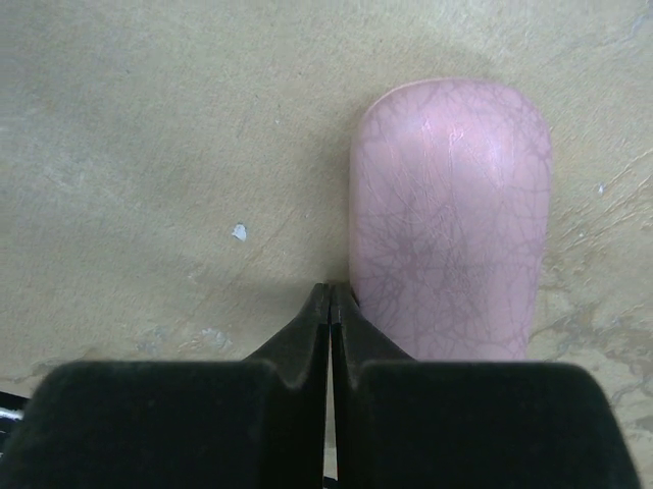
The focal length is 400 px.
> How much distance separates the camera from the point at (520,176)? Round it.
0.11 meters
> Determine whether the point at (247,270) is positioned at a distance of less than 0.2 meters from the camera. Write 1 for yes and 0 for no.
1
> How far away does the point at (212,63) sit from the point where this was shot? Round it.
0.12 meters
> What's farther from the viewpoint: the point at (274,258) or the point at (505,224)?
the point at (274,258)
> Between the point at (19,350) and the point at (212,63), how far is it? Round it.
0.12 meters
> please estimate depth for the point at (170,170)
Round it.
0.13 meters
